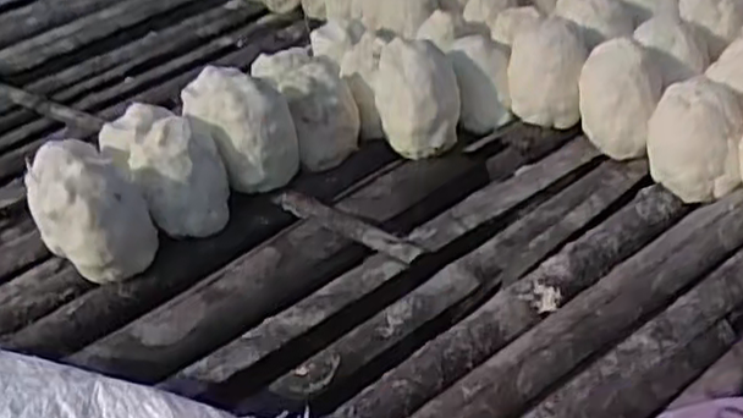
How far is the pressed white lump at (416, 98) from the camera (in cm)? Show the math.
Opposite edges: (416, 39), (416, 159)
True span: about 11.9 cm
Span in pixels = 159 - 39 = 120 px
Focal length: about 880 px
Distance from the camera = focal length * true span / span in pixels = 880 * 11.9 / 120 = 87.3 cm
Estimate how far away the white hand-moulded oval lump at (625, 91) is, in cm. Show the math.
Opposite edges: (620, 37), (620, 160)
True span: about 11.6 cm
Span in pixels = 160 - 37 = 123 px
Distance from the camera = focal length * true span / span in pixels = 880 * 11.6 / 123 = 83.0 cm
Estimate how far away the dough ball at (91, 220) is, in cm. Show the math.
Opposite edges: (34, 153), (148, 267)
True span: about 14.5 cm
Span in pixels = sqrt((148 - 34)^2 + (267 - 153)^2) = 161 px
Distance from the camera = focal length * true span / span in pixels = 880 * 14.5 / 161 = 79.3 cm
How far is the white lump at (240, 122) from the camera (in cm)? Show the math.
Opposite edges: (205, 66), (285, 186)
True span: about 14.1 cm
Span in pixels = sqrt((285 - 205)^2 + (186 - 66)^2) = 144 px
Distance from the camera = focal length * true span / span in pixels = 880 * 14.1 / 144 = 86.2 cm
